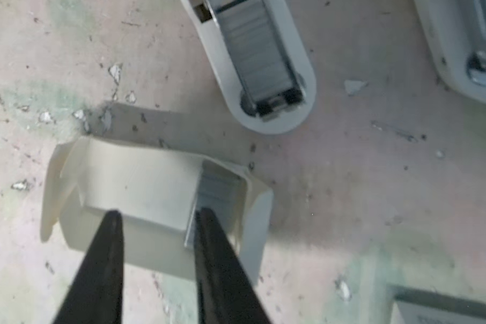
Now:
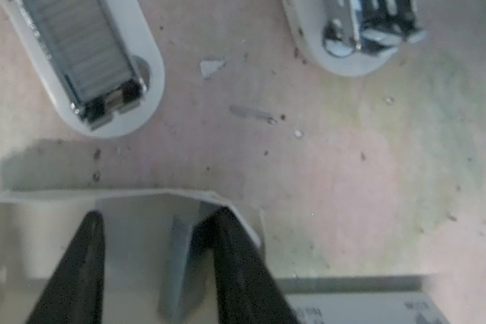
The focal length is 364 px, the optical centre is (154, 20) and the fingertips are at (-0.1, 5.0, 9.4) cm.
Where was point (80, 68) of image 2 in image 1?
[253, 75]
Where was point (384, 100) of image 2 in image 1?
out of view
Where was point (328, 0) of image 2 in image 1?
[472, 34]
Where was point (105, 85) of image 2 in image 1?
[271, 90]
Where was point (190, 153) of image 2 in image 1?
[332, 158]
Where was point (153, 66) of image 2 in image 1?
[306, 80]
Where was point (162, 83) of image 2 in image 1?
[314, 94]
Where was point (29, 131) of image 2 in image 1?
[201, 122]
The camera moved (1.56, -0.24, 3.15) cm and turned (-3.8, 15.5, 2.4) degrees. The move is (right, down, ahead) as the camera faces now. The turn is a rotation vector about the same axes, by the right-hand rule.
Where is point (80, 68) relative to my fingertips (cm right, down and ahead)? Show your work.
Match in image 1: (253, 75)
Lens distortion: small
Without the rotation = (253, 75) rotated by (3.8, -15.5, -2.4) degrees = (153, 47)
Shift in x = 153 − 80 = 73 px
Pixels from centre = 153 − 154 = -1 px
Depth = (focal length × move right − pixels from centre × move ahead) / shift = (364 × 1.56 − (-1) × 3.15) / 73 = (567.84 − (-3.15)) / 73 = 570.99 / 73 = 7.8 cm
Right of the camera = (x − centre x) × depth / focal length = (80 − 154) × 7.8 / 364 = -1.6 cm
Down from the camera = (y − centre y) × depth / focal length = (68 − 20) × 7.8 / 364 = 1.0 cm
From the fingertips = (right, down, depth) − fingertips = (-1.6, 1.0, 7.8) − (-0.1, 5.0, 9.4) = (-1.5, -4.0, -1.6) cm
Between the fingers? no
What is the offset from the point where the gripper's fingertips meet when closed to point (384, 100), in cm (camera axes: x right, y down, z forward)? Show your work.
Match in image 1: out of view, so can't triangulate
Depth ≈ 10.3 cm
Right of the camera ≈ 6.5 cm
Down from the camera ≈ 2.1 cm
From the fingertips = (right, down, depth) − fingertips = (6.5, 2.1, 10.3) − (-0.1, 5.0, 9.4) = (6.6, -2.9, 0.9) cm
Between the fingers? no
